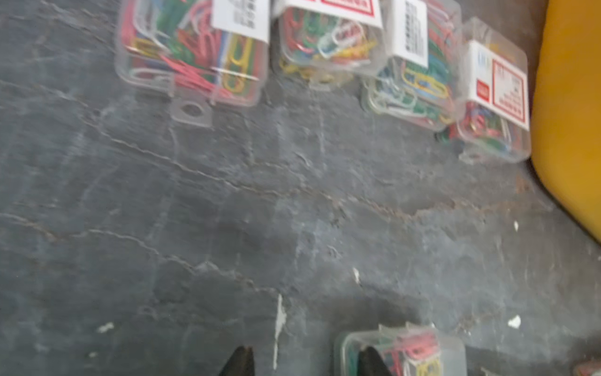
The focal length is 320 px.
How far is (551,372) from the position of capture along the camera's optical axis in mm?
188

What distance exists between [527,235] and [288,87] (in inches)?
6.95

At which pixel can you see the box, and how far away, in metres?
(326, 0), 0.131 metres

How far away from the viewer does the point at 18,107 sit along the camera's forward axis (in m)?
0.10

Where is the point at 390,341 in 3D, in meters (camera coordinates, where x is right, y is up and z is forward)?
(0.036, -0.057, 0.126)

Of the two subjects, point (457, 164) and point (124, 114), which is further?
point (457, 164)

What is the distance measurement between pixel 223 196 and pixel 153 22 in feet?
0.20

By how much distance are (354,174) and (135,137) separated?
95 mm

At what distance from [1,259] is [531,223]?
264 millimetres

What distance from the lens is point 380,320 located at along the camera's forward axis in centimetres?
14.7

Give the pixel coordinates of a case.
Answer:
(419, 366)

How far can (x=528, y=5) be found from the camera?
0.828ft

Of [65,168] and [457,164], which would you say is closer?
[65,168]

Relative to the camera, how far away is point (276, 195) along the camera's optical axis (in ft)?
0.45

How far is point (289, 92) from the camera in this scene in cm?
14.7

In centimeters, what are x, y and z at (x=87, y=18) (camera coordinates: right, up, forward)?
(-7.9, 5.9, 11.7)

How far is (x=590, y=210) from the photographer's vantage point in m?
0.19

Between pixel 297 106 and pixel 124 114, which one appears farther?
pixel 297 106

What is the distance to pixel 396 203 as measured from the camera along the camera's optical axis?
0.16 metres
